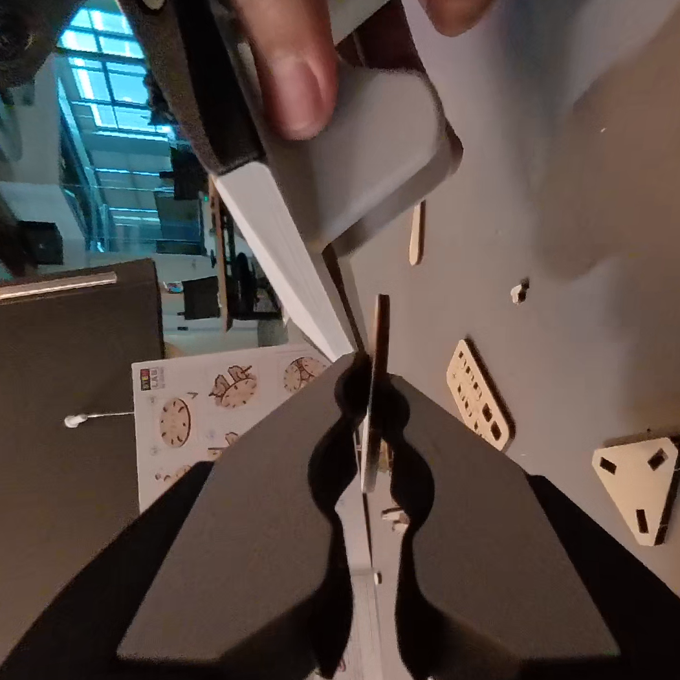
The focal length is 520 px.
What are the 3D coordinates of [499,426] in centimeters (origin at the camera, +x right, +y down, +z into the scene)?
(6.1, 3.4, 18.9)

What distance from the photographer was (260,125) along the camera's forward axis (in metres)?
0.142

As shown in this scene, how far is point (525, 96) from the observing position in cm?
18.4

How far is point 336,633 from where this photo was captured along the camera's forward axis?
6.6 centimetres

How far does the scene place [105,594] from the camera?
70 mm

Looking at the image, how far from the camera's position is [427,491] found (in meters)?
0.090

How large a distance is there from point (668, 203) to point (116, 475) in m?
0.422

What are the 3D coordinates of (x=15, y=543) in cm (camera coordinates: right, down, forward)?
(-26.2, 17.0, 42.7)

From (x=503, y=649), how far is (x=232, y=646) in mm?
34

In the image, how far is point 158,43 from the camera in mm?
131

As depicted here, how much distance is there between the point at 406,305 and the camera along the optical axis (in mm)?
292

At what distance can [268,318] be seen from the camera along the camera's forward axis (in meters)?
4.826

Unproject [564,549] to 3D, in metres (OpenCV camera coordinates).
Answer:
(0.034, 0.032, 0.072)

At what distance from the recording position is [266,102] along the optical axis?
14.0 cm
